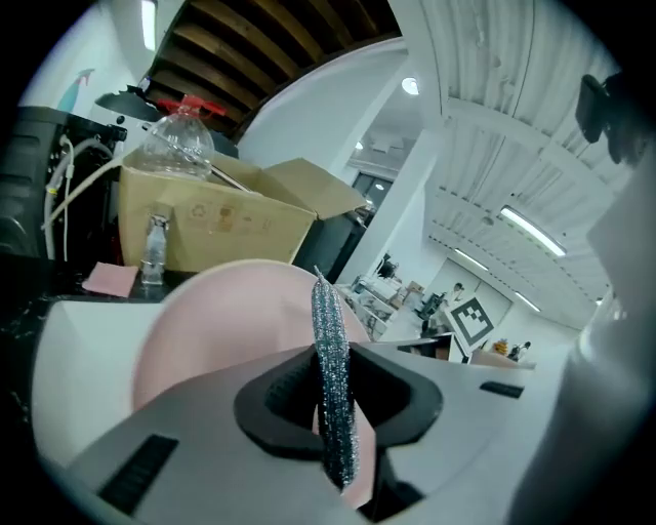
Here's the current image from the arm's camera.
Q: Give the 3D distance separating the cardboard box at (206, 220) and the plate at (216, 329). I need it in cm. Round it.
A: Estimated: 33 cm.
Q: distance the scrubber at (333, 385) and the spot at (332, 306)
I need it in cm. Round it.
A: Around 5 cm, point to point.
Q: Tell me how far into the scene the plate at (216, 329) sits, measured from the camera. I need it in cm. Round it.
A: Its depth is about 9 cm.
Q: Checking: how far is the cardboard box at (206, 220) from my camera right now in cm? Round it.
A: The depth is 30 cm.
